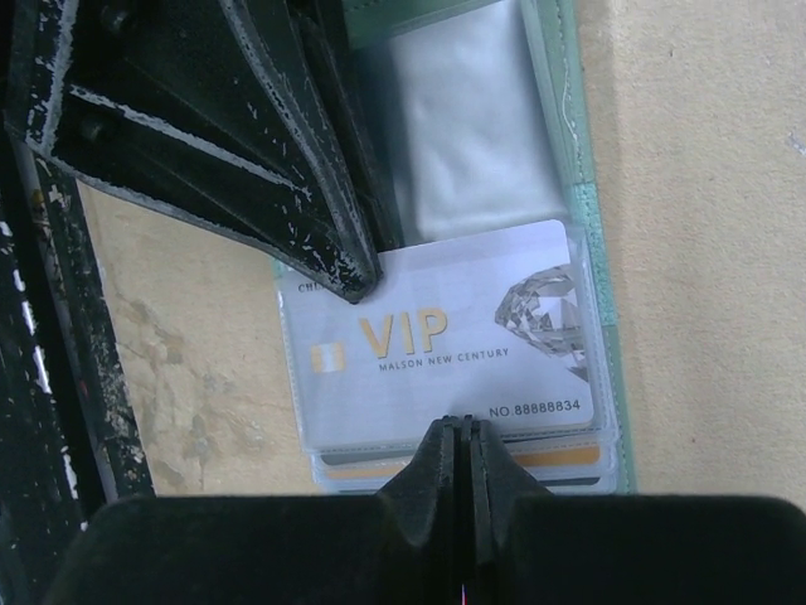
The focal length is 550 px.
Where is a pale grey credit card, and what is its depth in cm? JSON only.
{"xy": [460, 343], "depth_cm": 15.0}
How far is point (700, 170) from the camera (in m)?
0.15
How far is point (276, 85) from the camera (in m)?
0.11
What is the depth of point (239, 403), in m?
0.20
